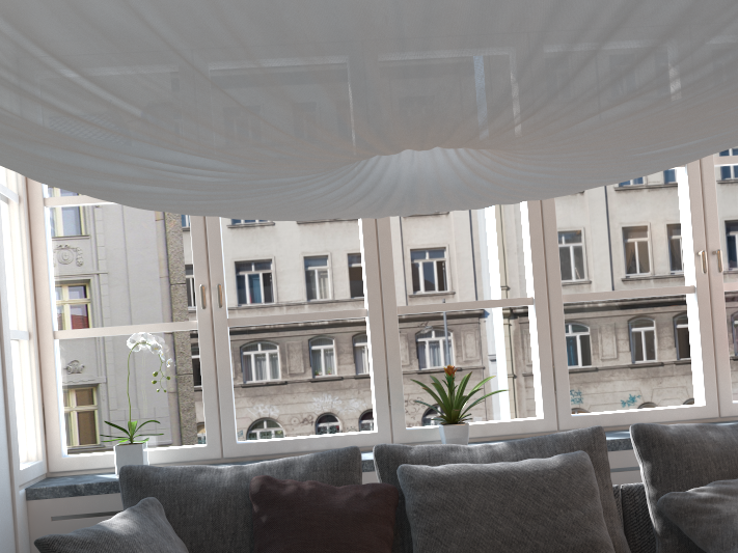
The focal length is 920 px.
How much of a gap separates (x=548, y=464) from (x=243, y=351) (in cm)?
5759

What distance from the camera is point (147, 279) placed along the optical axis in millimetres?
59803

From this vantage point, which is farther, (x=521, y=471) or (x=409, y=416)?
(x=409, y=416)

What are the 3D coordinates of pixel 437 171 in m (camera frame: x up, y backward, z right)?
(0.17, -1.52, 0.11)

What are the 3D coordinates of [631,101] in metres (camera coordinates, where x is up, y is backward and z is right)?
(0.20, -1.09, 0.30)

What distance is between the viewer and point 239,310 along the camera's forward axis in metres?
60.1

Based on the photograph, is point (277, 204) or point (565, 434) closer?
point (277, 204)

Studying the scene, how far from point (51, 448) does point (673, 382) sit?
5047 centimetres

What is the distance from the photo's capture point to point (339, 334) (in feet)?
193

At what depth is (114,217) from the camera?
60.2 m

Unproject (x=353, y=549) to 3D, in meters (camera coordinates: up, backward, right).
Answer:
(-0.84, -2.78, -0.05)

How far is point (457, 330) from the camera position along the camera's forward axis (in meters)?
57.1

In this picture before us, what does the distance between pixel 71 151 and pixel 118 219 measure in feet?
201

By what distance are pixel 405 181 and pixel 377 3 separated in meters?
0.70

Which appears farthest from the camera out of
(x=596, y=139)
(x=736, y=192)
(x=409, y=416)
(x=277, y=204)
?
(x=409, y=416)

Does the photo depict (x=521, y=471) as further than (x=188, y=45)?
Yes

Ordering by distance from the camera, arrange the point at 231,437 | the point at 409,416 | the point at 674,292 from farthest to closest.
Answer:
the point at 409,416 > the point at 674,292 > the point at 231,437

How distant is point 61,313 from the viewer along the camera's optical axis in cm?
5978

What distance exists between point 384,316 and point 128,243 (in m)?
58.5

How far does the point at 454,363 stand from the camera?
56906 mm

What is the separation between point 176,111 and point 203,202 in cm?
44

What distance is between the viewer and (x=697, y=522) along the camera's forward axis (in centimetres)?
292

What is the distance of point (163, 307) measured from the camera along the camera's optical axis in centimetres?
5960
